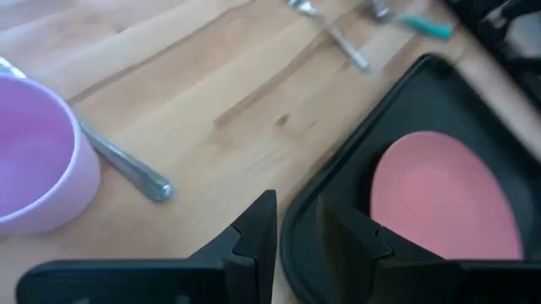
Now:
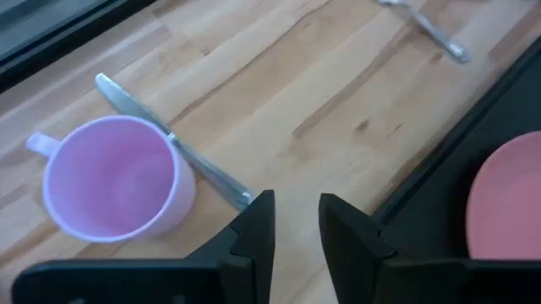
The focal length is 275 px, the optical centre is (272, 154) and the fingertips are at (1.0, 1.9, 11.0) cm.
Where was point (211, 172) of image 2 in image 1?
[122, 160]
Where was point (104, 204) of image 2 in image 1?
out of view
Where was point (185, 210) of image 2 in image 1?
[85, 202]
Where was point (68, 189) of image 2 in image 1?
out of view
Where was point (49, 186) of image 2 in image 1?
out of view
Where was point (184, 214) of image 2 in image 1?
[83, 206]
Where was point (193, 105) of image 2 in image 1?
[99, 85]
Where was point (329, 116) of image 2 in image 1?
[251, 108]
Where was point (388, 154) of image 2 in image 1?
[305, 147]
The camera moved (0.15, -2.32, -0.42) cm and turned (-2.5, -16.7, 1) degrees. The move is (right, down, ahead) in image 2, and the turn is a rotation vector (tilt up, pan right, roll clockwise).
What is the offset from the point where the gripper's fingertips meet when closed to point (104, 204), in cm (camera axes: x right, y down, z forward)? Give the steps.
In image 1: out of view, so can't triangulate
Depth by eye ~ 24.2 cm
Right of the camera ~ -15.0 cm
Down from the camera ~ 4.5 cm
Offset = (right, down, depth) - fingertips = (-15.0, 4.5, 24.2) - (1.0, 1.9, 11.0) = (-16.0, 2.6, 13.2) cm
Between the fingers? no
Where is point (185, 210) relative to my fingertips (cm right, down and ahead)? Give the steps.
In image 1: (85, 202)
Lens distortion: small
With the camera's turn undone = (85, 202) rotated by (2.5, 16.7, -1) degrees = (187, 186)
Shift in y = 186 - 210 = -24 px
Pixels from centre = 186 - 154 = 32 px
Depth = (focal length * move down - pixels from centre * move ahead) / shift = (275 * (-2.32) - 32 * (-0.42)) / (-24) = (-638 - (-13.44)) / (-24) = -624.56 / (-24) = 26.0 cm
Right of the camera = (x - centre x) * depth / focal length = (185 - 272) * 26.0 / 275 = -8.2 cm
Down from the camera = (y - centre y) * depth / focal length = (210 - 154) * 26.0 / 275 = 5.3 cm
Offset = (right, down, depth) - fingertips = (-8.2, 5.3, 26.0) - (1.0, 1.9, 11.0) = (-9.2, 3.4, 15.0) cm
Between the fingers? no
